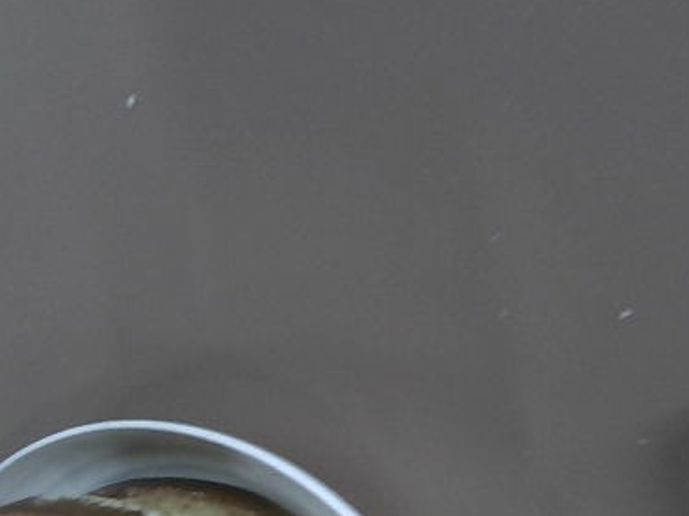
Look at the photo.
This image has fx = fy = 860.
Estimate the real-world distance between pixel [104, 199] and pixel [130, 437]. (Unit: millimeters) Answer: ~78 millimetres
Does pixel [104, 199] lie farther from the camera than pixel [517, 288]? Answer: yes
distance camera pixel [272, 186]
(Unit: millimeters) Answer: ~259 millimetres
